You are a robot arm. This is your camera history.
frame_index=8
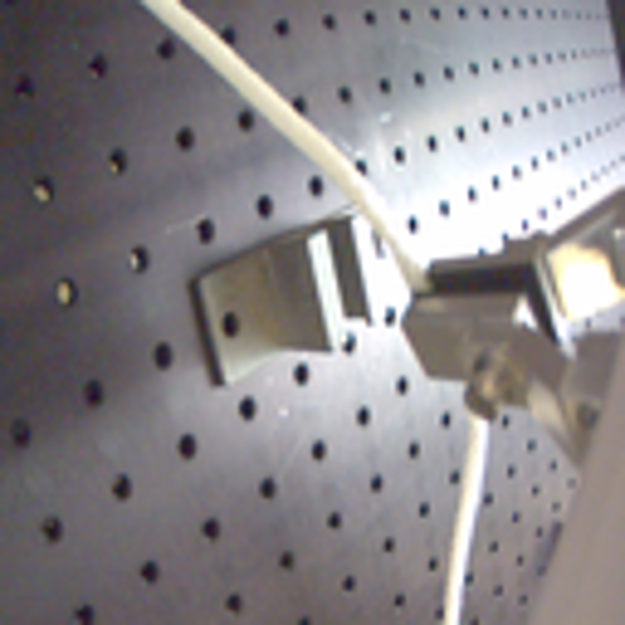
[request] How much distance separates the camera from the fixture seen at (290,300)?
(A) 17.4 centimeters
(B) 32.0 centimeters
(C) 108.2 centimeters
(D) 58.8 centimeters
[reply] (A)
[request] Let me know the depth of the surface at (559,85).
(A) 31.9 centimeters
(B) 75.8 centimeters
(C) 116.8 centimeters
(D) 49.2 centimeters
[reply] (A)
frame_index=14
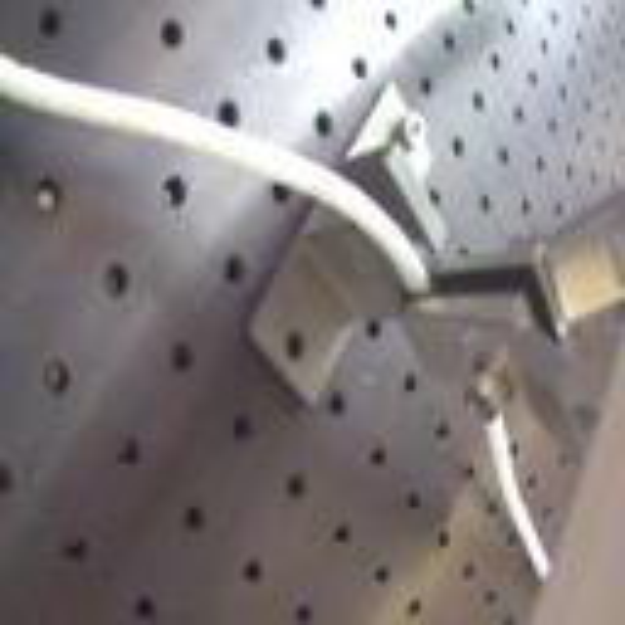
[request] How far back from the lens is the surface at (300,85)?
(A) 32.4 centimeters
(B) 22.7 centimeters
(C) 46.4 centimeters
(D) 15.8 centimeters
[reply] (D)
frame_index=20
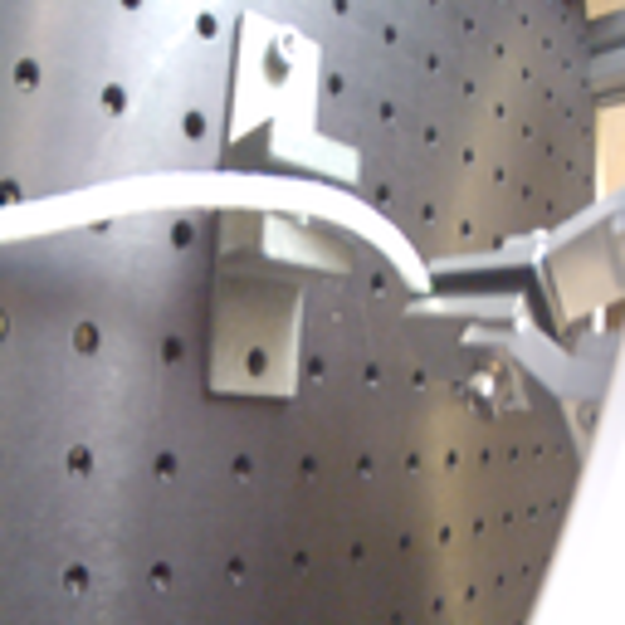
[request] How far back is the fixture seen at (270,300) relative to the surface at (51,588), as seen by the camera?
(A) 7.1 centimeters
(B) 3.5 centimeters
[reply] (B)
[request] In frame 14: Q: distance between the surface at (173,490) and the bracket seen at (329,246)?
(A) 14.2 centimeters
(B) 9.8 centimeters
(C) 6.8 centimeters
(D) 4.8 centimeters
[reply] (C)
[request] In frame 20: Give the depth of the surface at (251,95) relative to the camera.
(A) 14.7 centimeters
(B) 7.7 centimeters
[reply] (A)
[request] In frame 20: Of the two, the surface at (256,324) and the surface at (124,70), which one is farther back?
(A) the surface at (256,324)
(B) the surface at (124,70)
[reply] (A)
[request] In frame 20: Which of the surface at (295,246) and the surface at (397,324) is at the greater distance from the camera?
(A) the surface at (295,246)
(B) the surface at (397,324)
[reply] (B)
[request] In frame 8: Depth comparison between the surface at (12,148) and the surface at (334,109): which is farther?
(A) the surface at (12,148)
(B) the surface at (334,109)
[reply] (B)
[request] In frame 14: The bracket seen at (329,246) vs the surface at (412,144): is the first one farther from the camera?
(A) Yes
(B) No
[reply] (B)
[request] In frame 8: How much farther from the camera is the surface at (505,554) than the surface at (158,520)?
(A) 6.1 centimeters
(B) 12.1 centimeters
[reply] (B)
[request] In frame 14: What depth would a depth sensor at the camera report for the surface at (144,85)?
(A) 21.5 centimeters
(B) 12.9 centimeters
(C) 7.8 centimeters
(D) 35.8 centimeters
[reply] (B)
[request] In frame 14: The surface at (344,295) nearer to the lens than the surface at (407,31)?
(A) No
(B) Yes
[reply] (B)
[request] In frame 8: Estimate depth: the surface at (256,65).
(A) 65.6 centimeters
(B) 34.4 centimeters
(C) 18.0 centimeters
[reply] (C)
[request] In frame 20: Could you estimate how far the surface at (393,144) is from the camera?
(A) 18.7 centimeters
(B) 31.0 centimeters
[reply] (A)
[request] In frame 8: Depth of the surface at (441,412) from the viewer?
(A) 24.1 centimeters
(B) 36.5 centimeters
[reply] (A)
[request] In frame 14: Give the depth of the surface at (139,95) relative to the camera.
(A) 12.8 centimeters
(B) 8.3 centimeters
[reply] (A)
